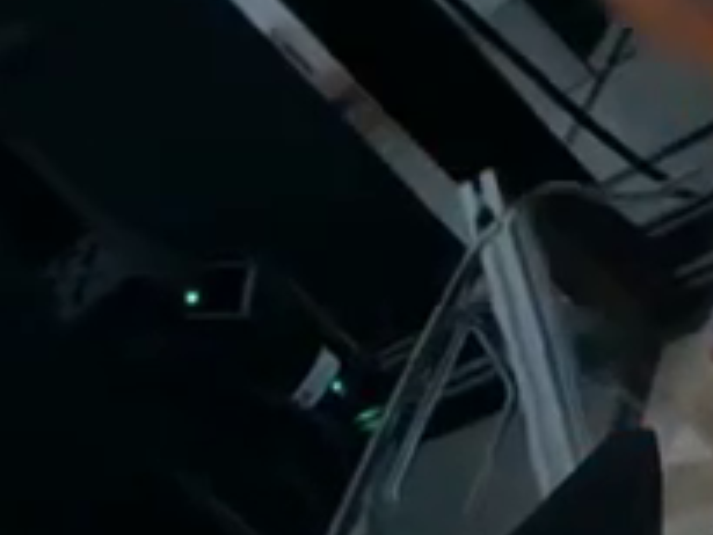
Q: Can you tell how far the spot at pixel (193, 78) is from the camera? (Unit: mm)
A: 2448 millimetres or so.
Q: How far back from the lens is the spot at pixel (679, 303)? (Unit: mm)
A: It's about 457 millimetres away.
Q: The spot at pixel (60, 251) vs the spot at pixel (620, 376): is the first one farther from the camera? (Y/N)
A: Y
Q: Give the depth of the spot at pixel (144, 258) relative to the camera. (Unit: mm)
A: Roughly 602 millimetres from the viewpoint.
